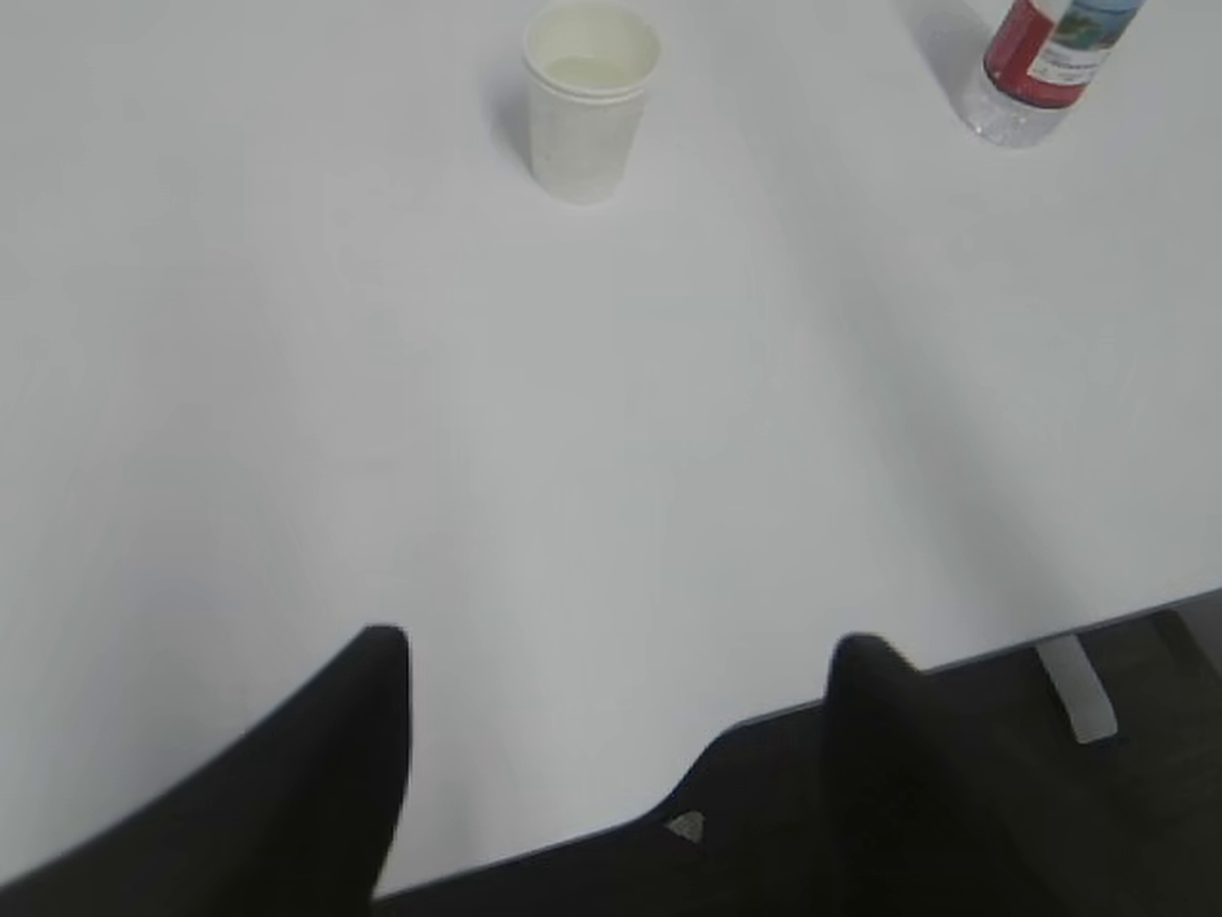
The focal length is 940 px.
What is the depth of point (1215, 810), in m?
1.180
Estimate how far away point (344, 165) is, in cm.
51.4
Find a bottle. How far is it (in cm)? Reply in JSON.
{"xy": [1051, 48], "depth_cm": 52.6}
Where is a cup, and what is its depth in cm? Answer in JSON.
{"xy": [592, 52], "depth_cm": 49.7}
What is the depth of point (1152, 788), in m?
1.184
